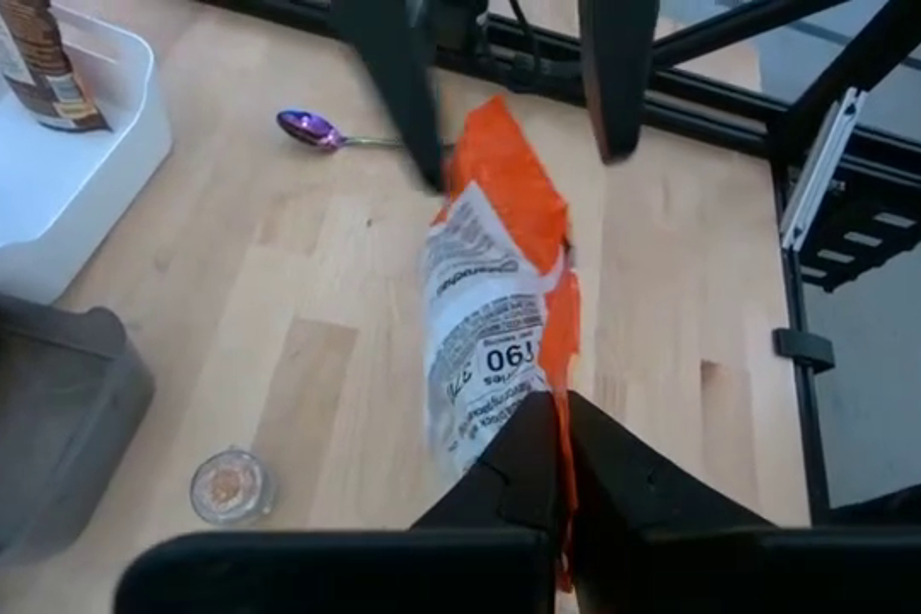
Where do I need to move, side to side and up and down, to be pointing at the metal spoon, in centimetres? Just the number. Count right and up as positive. [-16.8, 4.6]
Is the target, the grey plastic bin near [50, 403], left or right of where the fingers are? left
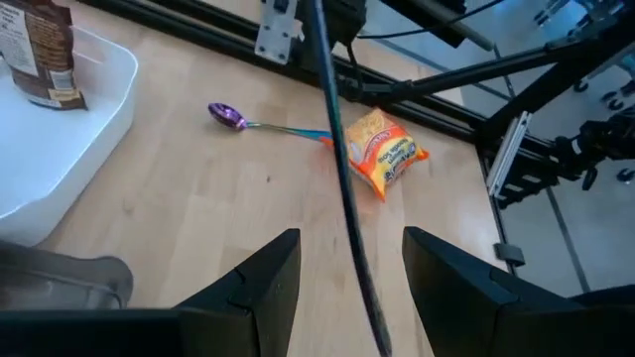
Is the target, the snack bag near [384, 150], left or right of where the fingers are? right
